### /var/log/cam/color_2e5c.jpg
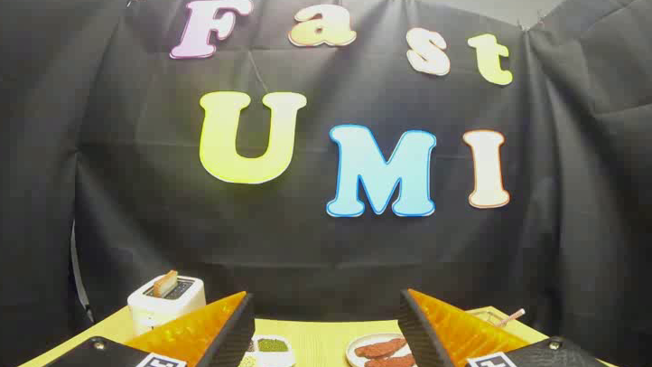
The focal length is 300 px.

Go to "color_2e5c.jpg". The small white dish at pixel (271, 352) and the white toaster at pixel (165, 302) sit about 0.25 metres from each other.
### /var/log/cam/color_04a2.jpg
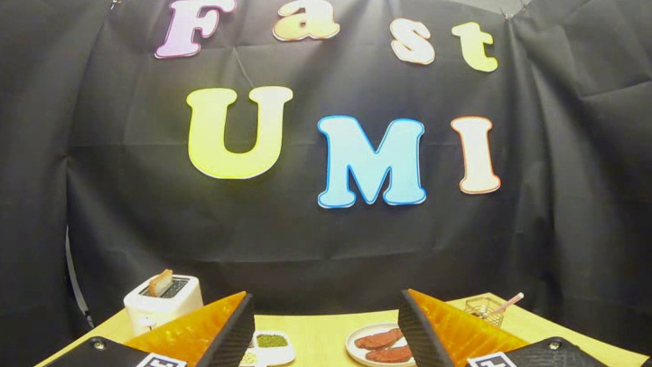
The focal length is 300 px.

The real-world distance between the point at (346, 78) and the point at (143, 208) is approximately 0.75 metres.
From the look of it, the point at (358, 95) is 0.84 metres from the camera.
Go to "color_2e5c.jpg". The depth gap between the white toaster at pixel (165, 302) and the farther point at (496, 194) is 0.40 metres.
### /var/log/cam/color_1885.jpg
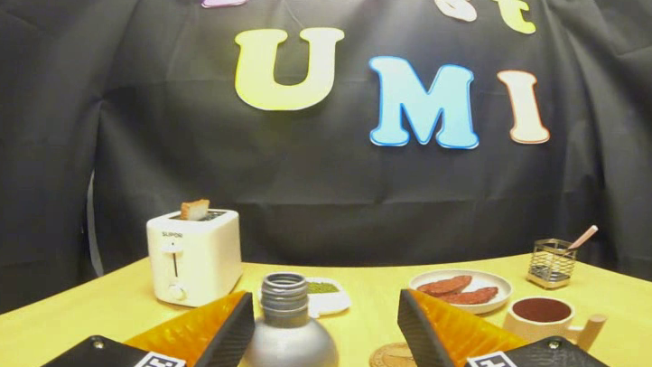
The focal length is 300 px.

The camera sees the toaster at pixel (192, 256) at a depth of 0.40 metres.
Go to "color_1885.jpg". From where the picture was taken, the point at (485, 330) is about 0.09 metres away.
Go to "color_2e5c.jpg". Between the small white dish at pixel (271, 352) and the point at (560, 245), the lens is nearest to the small white dish at pixel (271, 352).
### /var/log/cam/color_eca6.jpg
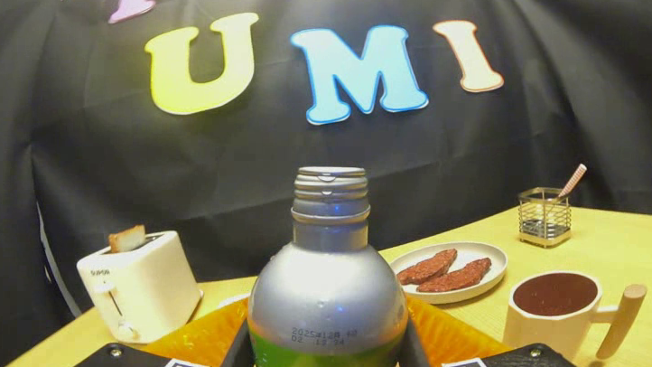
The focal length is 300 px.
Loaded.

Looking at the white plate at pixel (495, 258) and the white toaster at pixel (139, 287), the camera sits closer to the white toaster.
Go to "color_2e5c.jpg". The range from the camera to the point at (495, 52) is 0.93 metres.
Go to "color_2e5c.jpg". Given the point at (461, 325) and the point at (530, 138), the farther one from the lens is the point at (530, 138).
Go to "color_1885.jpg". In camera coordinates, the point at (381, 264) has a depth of 0.73 metres.
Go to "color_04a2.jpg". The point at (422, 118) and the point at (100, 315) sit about 1.32 metres from each other.
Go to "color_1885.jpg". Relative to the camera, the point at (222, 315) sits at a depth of 0.12 metres.
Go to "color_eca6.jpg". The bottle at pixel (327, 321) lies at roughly 0.09 metres from the camera.
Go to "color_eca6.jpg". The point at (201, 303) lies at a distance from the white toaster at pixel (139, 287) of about 0.20 metres.
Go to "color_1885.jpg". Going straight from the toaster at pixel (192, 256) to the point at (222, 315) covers 0.32 metres.
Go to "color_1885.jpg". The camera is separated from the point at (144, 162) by 0.73 metres.
